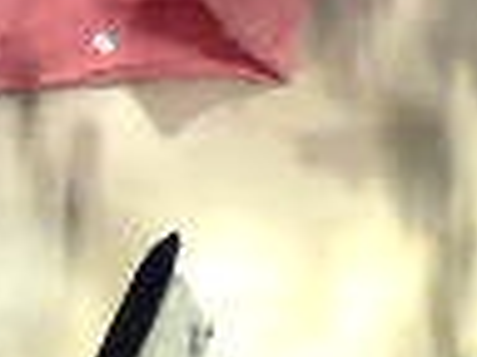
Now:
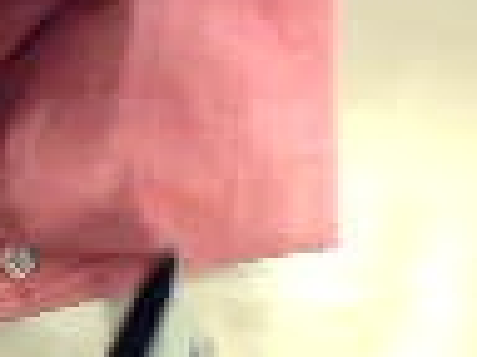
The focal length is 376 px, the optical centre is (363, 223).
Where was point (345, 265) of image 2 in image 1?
[292, 97]
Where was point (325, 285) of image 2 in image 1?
[279, 106]
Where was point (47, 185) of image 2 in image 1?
out of view
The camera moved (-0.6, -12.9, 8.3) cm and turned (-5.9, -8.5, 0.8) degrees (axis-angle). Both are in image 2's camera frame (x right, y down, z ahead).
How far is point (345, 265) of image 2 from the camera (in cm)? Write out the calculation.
Match in image 1: (292, 97)
Lens distortion: small
Corrected for the turn = (292, 97) rotated by (5.9, 8.5, -0.8) degrees = (345, 56)
Parallax in y = 56 - 265 = -209 px
Pixels from centre = 56 - 223 = -167 px
Depth = (focal length × move down - pixels from centre × move ahead) / parallax = (376 × (-12.9) - (-167) × 8.3) / (-209) = (-4850.4 - (-1386.1)) / (-209) = -3464.3 / (-209) = 16.6 cm
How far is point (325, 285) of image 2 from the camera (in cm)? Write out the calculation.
Match in image 1: (279, 106)
Lens distortion: small
Corrected for the turn = (279, 106) rotated by (5.9, 8.5, -0.8) degrees = (332, 66)
Parallax in y = 66 - 285 = -219 px
Pixels from centre = 66 - 223 = -157 px
Depth = (focal length × move down - pixels from centre × move ahead) / parallax = (376 × (-12.9) - (-157) × 8.3) / (-219) = (-4850.4 - (-1303.1)) / (-219) = -3547.3 / (-219) = 16.2 cm
